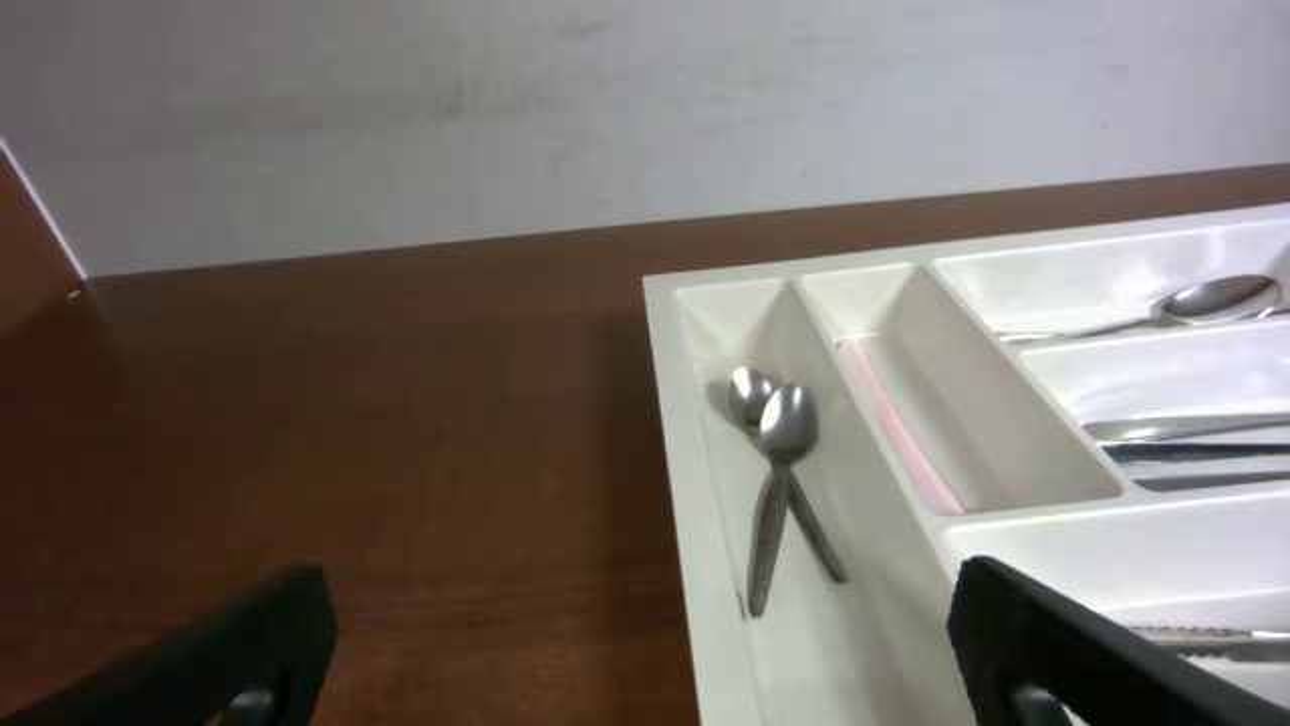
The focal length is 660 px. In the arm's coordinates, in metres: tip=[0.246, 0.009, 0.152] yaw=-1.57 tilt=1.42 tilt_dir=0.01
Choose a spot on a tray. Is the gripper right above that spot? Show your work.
Tray: at (956, 410)
Where the gripper would land: below the picture
Error right in the picture ≈ 0.157 m
Error up in the picture ≈ 0.220 m
Picture right, in the arm's axes = (cos(yaw), sin(yaw)) = (cos(-1.57), sin(-1.57)) = (0.001, -1.000)
Picture up, in the arm's axes = (-sin(yaw), cos(yaw)) = (1.000, 0.001)
Move = error right · picture right + error up · picture up = 0.157 · (0.001, -1.000) + 0.220 · (1.000, 0.001) = (0.220, -0.157) m
Goal = tip + move = (0.246, 0.009) + (0.220, -0.157) = (0.466, -0.148) m
Length of the move = √(0.220² + (-0.157)²) = 0.270 m
Lined up (within 0.02 m)? 0.270 ≥ 0.02, so no
